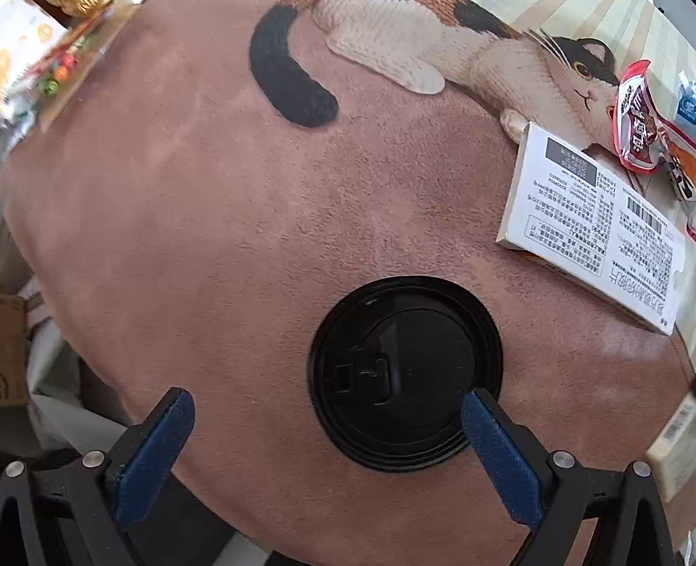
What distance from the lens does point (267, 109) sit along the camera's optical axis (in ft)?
0.47

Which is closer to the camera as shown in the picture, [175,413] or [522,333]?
[175,413]

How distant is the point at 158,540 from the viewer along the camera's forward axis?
0.45 metres

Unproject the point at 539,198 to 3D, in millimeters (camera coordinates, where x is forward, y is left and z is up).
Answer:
(125, -87, 38)

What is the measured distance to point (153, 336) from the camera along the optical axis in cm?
14.8

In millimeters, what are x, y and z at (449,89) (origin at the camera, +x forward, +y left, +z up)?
(136, -52, 96)

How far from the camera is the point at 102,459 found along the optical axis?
0.180ft

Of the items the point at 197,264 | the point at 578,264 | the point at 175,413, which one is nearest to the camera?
the point at 175,413

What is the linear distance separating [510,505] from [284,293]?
0.12 metres

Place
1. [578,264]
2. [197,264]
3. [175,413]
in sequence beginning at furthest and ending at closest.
[197,264], [578,264], [175,413]

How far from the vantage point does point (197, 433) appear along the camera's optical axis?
14.4 centimetres

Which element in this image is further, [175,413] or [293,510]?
[293,510]

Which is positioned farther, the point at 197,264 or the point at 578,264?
the point at 197,264

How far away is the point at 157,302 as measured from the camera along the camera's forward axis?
0.484 feet

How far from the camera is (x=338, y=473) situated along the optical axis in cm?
13.7

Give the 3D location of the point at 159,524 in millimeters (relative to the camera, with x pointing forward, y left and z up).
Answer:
(489, 414, -542)

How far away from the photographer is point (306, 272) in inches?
5.51

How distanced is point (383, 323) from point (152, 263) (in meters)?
0.12

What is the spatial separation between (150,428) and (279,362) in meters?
0.07

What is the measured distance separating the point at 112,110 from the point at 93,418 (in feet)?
1.58

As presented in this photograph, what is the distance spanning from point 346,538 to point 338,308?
0.13 metres

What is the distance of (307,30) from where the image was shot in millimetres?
144

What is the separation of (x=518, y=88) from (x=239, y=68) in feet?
0.50
